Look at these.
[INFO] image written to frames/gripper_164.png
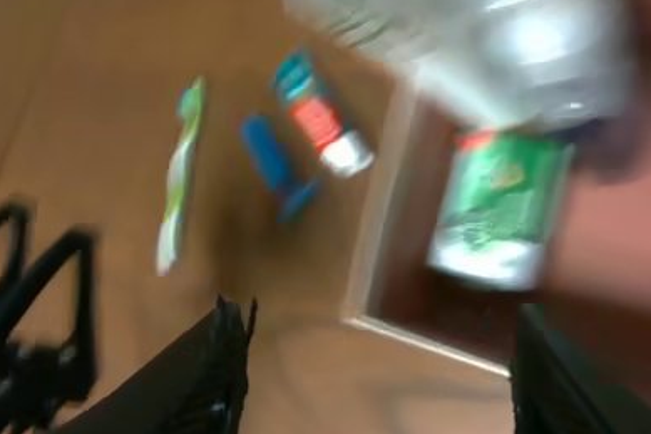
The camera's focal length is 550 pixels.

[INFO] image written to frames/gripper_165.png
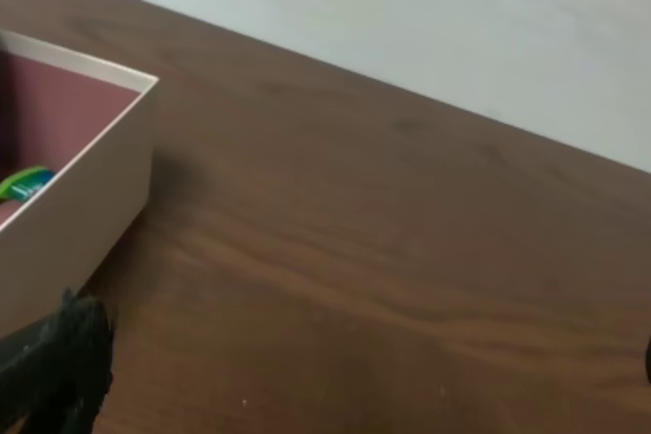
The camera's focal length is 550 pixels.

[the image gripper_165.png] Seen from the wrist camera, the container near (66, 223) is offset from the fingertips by 0.137 meters left.
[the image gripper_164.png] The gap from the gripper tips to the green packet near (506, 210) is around 0.223 meters.
